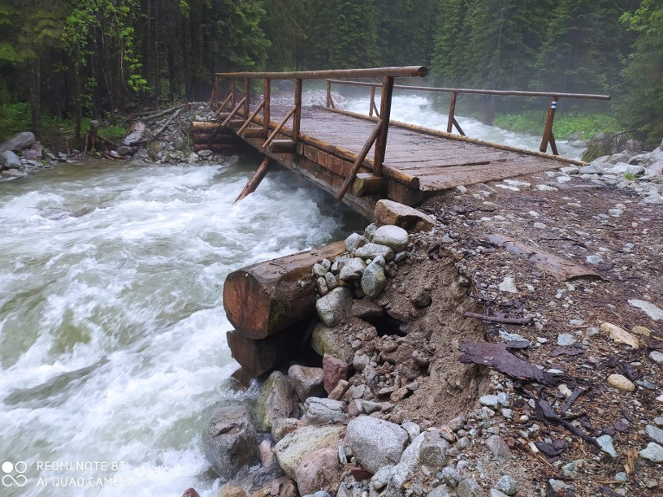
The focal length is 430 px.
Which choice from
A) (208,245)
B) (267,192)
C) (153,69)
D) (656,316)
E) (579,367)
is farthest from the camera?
(153,69)

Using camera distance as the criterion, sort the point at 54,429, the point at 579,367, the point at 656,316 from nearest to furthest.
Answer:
the point at 579,367, the point at 656,316, the point at 54,429

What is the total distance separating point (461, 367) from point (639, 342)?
1037mm

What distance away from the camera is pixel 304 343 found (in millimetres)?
4112

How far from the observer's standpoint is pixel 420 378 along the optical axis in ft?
9.89

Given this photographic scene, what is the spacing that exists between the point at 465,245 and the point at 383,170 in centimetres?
171

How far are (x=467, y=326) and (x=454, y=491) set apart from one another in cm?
136

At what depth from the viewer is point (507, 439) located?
6.74 feet

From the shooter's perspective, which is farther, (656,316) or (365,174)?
(365,174)

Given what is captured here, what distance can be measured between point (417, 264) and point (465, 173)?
255 centimetres

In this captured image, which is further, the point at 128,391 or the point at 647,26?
the point at 647,26

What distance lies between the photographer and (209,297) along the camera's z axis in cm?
571

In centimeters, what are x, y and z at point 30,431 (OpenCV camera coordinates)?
(-260, 158, 371)

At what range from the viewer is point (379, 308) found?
376cm

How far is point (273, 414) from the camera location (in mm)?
3498

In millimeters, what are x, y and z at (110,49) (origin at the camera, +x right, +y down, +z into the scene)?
(-6980, -6310, 13669)

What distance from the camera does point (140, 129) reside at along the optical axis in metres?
13.4

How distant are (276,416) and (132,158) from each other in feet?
37.0

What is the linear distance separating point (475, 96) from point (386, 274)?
28662mm

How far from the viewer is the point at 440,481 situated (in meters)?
1.95

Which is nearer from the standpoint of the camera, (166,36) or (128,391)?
(128,391)

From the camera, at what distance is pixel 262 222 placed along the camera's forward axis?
8383 mm

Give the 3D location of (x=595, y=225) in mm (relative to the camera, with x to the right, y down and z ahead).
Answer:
(2688, -236, 4466)
